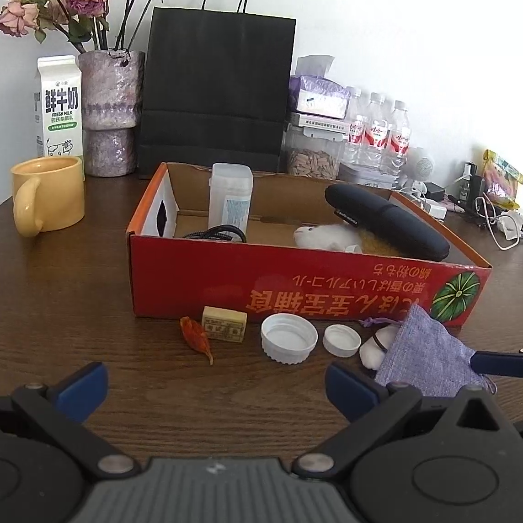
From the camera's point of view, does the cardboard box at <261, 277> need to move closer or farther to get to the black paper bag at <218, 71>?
farther
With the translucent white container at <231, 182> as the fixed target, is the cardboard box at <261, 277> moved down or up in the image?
up
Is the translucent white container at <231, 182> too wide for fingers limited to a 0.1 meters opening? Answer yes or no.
no
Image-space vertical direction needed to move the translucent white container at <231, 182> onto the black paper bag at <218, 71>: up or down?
up
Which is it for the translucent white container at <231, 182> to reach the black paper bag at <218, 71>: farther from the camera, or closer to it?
farther
